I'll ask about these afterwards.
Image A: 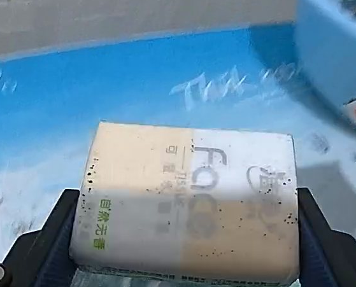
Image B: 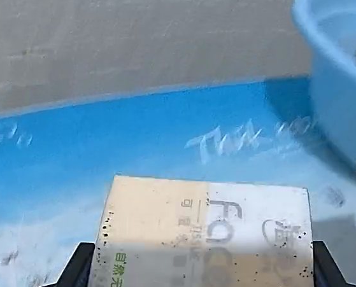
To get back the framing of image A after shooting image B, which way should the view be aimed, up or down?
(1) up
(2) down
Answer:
2
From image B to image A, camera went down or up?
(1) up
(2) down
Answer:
2
